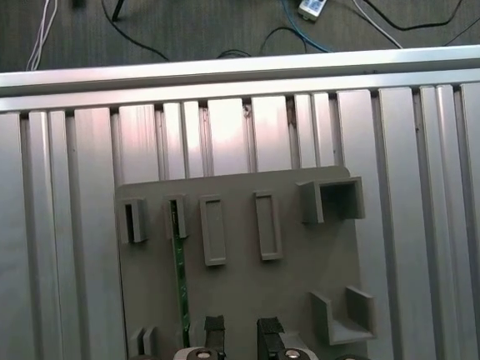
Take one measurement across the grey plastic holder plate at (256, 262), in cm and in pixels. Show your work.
Physical size ≈ 20.6 cm
Opposite edges: (124, 297), (359, 276)
Size in the image = √((359 − 124)² + (297 − 276)²) = 236 px
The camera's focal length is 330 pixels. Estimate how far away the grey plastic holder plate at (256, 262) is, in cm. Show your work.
Depth = focal length × physical size ÷ size in the image = 330 × 20.6 ÷ 236 = 28.8 cm
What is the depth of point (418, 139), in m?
0.309
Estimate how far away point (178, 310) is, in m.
0.265
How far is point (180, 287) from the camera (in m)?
0.267
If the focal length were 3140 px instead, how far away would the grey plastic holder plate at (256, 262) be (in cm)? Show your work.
Depth = focal length × physical size ÷ size in the image = 3140 × 20.6 ÷ 236 = 274.1 cm
